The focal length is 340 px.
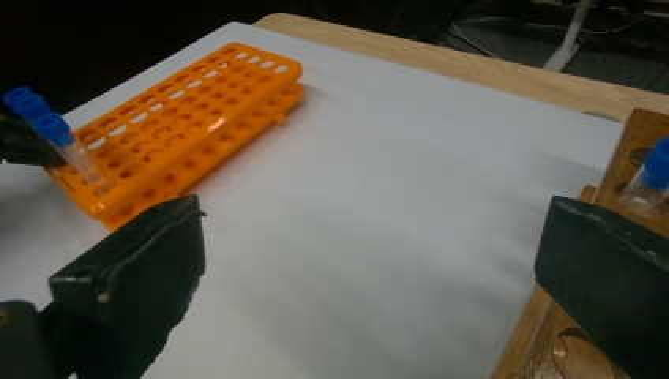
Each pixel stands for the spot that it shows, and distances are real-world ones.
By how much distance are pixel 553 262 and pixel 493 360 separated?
15.3 cm

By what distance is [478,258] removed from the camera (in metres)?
0.246

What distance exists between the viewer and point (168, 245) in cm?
6.9

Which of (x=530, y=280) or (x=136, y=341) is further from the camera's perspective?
(x=530, y=280)

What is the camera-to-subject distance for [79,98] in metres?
0.775

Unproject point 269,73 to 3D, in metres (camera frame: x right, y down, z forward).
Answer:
(-0.068, -0.122, 0.361)

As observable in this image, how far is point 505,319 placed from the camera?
216mm

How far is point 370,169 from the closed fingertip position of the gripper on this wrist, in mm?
208

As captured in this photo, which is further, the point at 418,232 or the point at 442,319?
the point at 418,232

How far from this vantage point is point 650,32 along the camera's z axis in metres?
1.495

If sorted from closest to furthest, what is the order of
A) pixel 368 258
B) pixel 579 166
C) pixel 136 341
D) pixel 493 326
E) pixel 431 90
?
pixel 136 341, pixel 493 326, pixel 368 258, pixel 579 166, pixel 431 90

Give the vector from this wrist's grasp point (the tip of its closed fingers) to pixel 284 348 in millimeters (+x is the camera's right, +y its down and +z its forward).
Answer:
(-41, 97, 109)

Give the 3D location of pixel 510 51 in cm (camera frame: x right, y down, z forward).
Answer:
(80.7, -62.9, 155.7)

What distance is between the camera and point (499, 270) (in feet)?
0.780

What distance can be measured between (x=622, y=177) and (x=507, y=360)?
114 millimetres

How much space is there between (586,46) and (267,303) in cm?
185.1

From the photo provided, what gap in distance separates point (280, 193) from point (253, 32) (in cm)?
35.4

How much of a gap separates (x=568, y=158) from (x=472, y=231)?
4.71 inches

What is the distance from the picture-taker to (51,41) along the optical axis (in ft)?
2.359

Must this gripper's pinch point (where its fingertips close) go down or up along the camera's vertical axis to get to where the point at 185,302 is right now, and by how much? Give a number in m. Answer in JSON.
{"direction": "down", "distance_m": 0.018}

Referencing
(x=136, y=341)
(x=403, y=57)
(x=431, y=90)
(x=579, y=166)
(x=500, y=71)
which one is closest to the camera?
(x=136, y=341)

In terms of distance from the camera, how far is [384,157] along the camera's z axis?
1.068 feet

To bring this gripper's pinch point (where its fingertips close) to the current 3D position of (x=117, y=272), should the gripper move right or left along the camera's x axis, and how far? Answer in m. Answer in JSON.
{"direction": "left", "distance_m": 0.044}

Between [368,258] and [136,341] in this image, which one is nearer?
[136,341]

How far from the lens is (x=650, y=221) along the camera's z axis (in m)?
0.154

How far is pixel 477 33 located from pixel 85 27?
1.621 m

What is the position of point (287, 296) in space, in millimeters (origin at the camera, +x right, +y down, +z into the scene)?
(-33, 77, 245)
